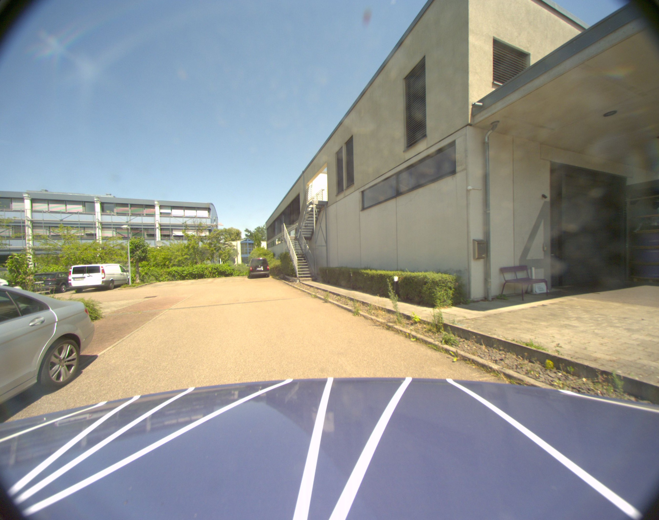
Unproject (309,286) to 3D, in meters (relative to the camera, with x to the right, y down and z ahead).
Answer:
(-1.17, 1.30, 12.41)

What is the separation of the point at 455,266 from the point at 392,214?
3433 mm

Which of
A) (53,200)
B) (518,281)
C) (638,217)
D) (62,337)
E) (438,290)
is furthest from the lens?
(53,200)

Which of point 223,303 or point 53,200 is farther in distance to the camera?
point 53,200

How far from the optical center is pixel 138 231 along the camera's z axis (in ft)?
114

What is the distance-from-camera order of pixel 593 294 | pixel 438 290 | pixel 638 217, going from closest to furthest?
pixel 438 290
pixel 593 294
pixel 638 217

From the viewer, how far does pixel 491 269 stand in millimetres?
6361

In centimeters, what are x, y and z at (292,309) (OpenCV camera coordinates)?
(-135, 163, 812)

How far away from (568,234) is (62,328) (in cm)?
1346

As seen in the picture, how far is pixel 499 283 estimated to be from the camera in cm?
649

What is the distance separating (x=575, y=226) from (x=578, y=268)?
1584mm

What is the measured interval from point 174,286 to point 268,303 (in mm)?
13337

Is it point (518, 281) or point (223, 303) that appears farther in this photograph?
point (223, 303)

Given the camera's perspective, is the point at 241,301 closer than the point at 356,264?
Yes

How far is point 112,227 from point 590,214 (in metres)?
42.5

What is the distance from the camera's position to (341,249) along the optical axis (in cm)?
1363

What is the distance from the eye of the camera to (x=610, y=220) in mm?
9523

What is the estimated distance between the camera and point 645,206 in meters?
9.90

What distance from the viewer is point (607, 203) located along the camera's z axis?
9.44 metres

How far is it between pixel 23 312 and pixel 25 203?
39.5 metres

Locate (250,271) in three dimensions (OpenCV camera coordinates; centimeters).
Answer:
(-705, 75, 2023)

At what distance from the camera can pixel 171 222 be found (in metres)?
31.4

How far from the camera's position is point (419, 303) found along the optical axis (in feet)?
21.3
